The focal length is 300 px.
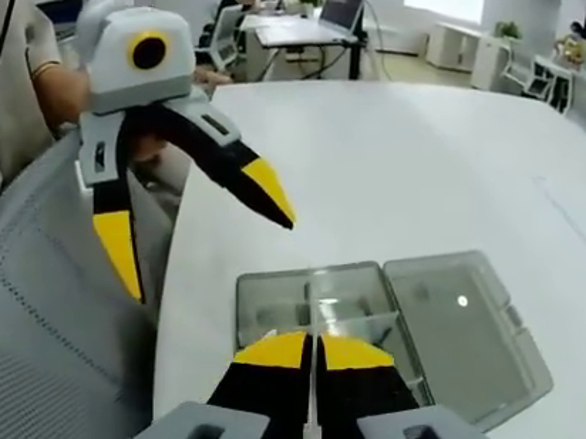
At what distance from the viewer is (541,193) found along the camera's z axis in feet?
1.240

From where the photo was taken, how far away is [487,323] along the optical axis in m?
0.209

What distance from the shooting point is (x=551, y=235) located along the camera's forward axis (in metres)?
0.310

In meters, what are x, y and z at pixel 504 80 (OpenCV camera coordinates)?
(2.511, -1.642, 2.658)

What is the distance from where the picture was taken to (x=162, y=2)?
3351 mm

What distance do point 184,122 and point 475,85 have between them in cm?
405.5

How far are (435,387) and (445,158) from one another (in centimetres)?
38.9

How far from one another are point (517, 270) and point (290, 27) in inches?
39.26

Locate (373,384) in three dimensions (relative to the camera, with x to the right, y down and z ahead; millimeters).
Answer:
(21, 46, 72)

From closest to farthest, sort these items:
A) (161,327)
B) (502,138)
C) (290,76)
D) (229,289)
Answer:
1. (161,327)
2. (229,289)
3. (502,138)
4. (290,76)

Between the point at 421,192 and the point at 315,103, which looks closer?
the point at 421,192

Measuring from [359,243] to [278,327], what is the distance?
0.422 feet

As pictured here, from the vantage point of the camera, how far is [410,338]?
19.1cm

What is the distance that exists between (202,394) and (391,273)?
186 millimetres

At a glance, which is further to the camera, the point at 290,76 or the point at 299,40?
the point at 290,76

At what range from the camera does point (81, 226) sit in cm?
23.2

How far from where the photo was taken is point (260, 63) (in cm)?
262.8

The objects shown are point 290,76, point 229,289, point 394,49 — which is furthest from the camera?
point 394,49

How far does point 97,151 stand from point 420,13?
203.29 inches

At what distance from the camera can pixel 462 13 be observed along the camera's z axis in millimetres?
3499

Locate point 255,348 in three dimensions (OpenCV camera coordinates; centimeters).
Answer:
(-1.3, 4.3, 9.2)

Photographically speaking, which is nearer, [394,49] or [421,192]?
[421,192]

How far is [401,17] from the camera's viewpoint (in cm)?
370.5
